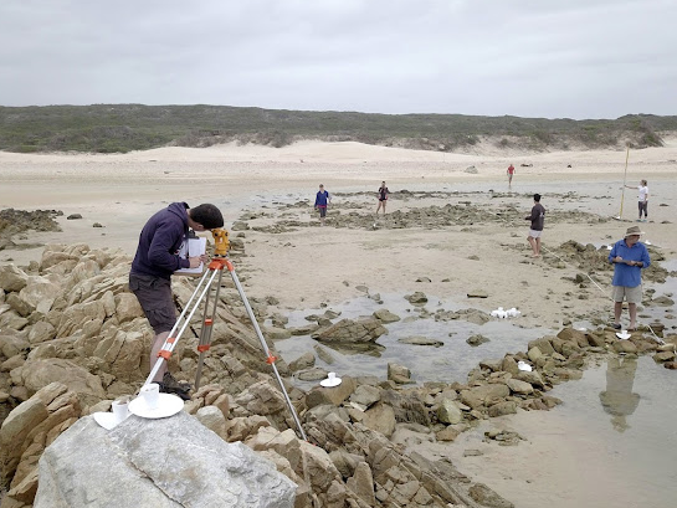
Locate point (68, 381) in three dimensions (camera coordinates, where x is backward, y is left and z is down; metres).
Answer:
(-6.07, 2.75, 1.31)

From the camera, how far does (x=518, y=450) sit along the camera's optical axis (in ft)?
21.9

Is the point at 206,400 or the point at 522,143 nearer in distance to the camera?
the point at 206,400

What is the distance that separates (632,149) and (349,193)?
44423 millimetres

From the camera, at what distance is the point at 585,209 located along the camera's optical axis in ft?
93.8

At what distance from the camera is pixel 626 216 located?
2574cm

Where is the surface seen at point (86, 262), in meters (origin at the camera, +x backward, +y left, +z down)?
(-9.68, 4.06, 0.14)

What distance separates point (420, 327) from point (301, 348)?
2435mm

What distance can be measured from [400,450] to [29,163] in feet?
151

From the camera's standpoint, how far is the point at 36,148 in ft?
187

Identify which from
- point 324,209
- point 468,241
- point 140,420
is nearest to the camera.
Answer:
point 140,420

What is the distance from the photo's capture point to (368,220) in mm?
24224

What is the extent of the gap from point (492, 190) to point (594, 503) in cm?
3384

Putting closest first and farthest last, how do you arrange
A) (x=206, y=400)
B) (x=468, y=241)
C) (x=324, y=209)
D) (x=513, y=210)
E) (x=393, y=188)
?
(x=206, y=400) < (x=468, y=241) < (x=324, y=209) < (x=513, y=210) < (x=393, y=188)

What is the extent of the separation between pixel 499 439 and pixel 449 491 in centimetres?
185

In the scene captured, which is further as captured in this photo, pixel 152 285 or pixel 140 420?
pixel 152 285

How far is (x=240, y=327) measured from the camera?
8628 mm

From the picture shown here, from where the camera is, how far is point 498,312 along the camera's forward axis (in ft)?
38.3

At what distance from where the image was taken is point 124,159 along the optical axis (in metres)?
49.7

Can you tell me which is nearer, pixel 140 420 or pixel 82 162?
pixel 140 420

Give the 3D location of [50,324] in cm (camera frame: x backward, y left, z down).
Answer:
(-781, 377, 93)

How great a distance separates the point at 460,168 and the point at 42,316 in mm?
47907

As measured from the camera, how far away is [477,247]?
18.3m
